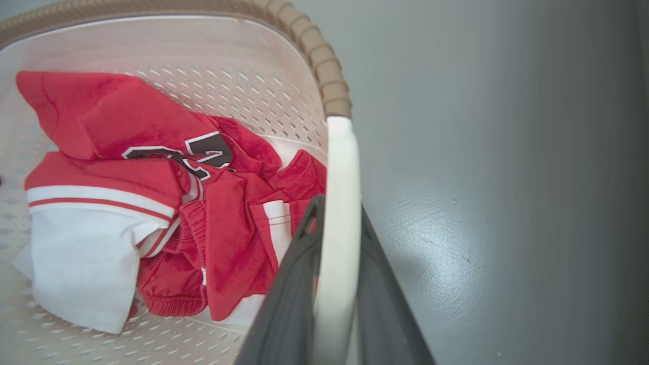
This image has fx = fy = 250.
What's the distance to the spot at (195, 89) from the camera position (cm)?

17.3 centimetres

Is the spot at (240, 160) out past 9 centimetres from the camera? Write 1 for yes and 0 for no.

1

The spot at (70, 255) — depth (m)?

0.174 metres

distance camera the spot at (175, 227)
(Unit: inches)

7.5 inches

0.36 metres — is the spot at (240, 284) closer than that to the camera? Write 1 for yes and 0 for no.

1

